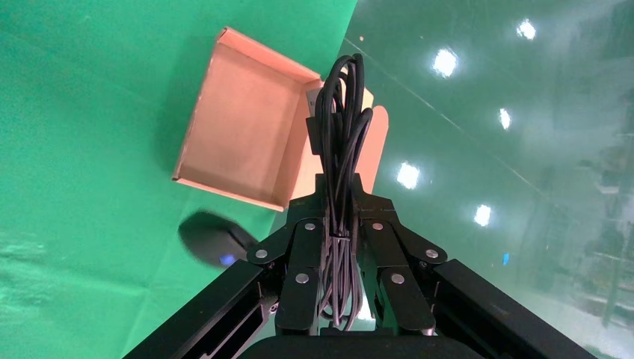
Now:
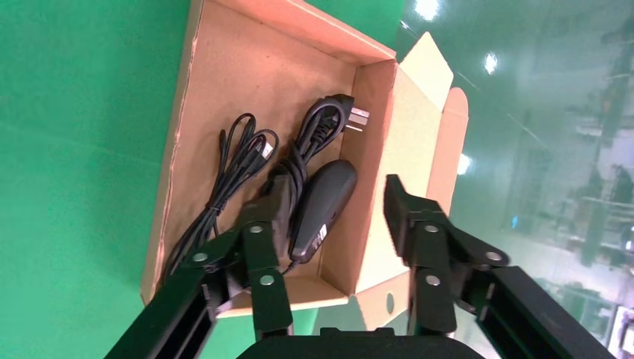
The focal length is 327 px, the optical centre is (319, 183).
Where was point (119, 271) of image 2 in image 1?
[168, 166]
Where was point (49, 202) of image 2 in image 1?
[144, 125]
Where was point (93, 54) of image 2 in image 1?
[170, 63]
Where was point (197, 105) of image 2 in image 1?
[214, 90]
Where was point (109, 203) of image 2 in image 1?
[168, 131]
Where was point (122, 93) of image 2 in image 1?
[180, 81]
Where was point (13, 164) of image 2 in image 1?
[133, 106]
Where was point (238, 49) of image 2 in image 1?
[237, 65]
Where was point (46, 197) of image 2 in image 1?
[143, 123]
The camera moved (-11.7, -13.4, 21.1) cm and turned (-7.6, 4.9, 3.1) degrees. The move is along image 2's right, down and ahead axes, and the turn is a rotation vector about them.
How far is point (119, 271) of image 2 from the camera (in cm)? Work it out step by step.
Match in image 1: (168, 166)
Lens distortion: small
Without the rotation = (168, 166) rotated by (7.6, -4.9, -3.1) degrees = (128, 130)
Parallax in y = 130 - 271 = -141 px
Pixels from centre = 130 - 183 = -53 px
Depth = (focal length * move down - pixels from centre * move ahead) / parallax = (327 * (-13.4) - (-53) * 21.1) / (-141) = (-4381.8 - (-1118.3)) / (-141) = -3263.5 / (-141) = 23.1 cm
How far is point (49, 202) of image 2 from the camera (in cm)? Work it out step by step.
Match in image 1: (144, 125)
Lens distortion: small
Without the rotation = (144, 125) rotated by (7.6, -4.9, -3.1) degrees = (95, 86)
Parallax in y = 86 - 202 = -116 px
Pixels from centre = 86 - 183 = -97 px
Depth = (focal length * move down - pixels from centre * move ahead) / parallax = (327 * (-13.4) - (-97) * 21.1) / (-116) = (-4381.8 - (-2046.7)) / (-116) = -2335.1 / (-116) = 20.1 cm
